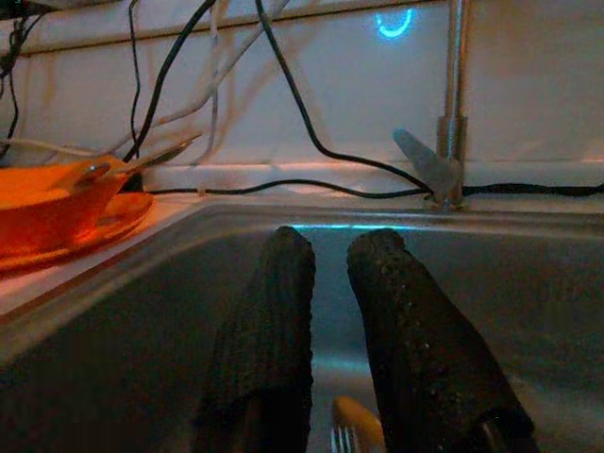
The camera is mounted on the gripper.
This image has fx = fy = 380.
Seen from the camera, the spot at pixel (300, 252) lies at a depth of 93 millimetres.
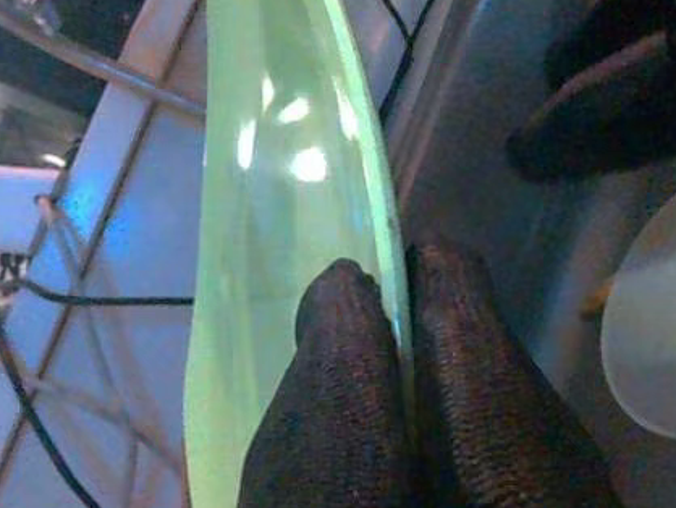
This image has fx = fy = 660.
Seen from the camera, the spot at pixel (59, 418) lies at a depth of 532 millimetres.
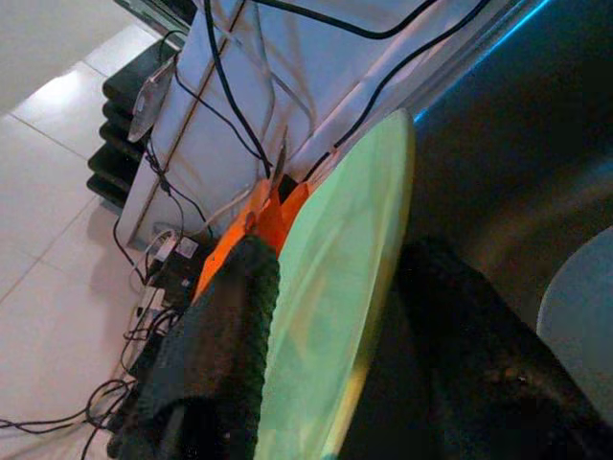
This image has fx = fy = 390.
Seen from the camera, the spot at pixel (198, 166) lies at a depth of 650 millimetres.
